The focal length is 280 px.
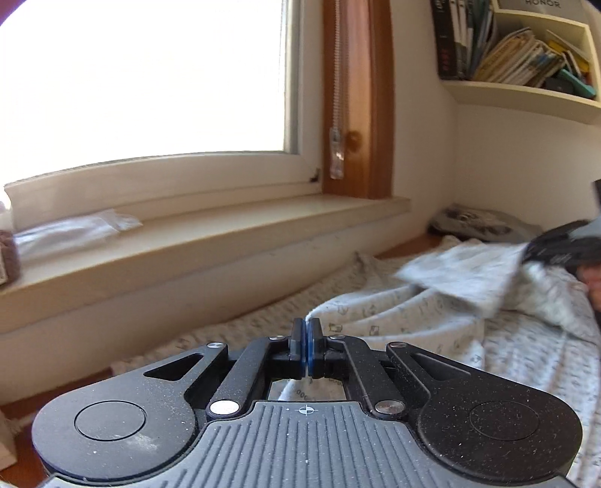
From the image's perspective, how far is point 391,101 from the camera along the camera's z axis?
17.61 inches

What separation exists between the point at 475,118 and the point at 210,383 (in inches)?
43.11

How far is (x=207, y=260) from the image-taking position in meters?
0.232

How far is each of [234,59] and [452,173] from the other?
806mm

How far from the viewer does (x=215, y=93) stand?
0.352 metres

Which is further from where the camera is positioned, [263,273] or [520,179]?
[520,179]

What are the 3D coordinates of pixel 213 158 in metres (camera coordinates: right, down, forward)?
(-0.128, -0.133, 0.350)

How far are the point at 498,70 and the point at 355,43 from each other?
1.692 ft

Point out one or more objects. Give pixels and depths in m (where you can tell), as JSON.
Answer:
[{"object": "knitted blanket", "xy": [262, 322], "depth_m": 0.280}, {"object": "pale grey cotton garment", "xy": [431, 330]}, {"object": "bookshelf", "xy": [526, 94]}, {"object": "bright window", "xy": [142, 75]}]

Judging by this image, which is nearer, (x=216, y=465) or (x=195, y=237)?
(x=216, y=465)

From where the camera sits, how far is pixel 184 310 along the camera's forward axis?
267 millimetres

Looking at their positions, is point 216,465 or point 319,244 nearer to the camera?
point 216,465

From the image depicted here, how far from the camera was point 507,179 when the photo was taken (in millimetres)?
777

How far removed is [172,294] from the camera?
0.837 ft

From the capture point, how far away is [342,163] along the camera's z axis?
19.03 inches

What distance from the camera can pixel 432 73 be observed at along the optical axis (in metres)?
0.607

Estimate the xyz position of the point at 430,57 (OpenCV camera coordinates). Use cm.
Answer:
(34.6, -55.8, 58.5)

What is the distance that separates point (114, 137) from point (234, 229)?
0.214 m
